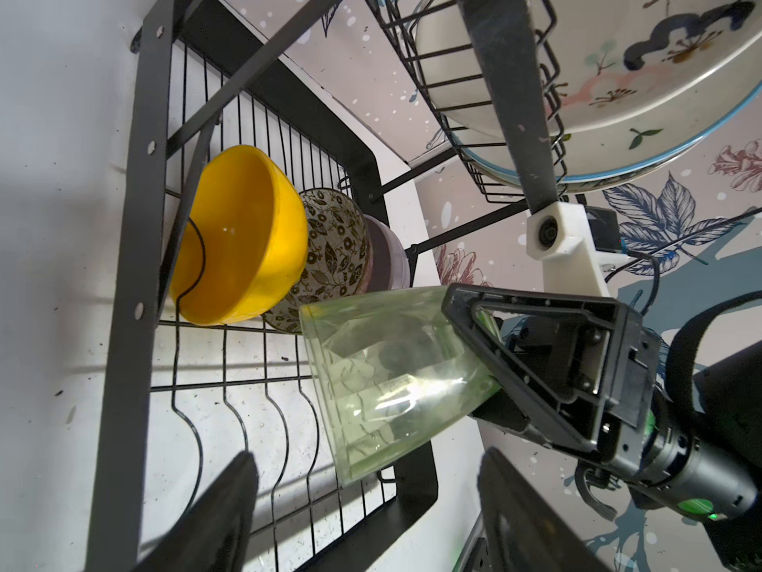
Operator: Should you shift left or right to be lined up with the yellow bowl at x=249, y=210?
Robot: left
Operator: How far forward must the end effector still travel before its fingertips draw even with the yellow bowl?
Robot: 166mm
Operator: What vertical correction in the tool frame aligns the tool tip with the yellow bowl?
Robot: 25mm up
